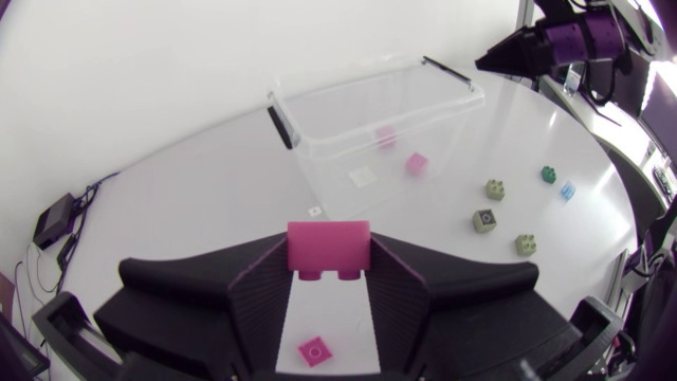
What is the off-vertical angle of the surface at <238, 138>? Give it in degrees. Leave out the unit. 90
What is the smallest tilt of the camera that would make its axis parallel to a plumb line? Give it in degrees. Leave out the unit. 40
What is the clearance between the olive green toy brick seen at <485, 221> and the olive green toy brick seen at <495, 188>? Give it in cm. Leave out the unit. 5
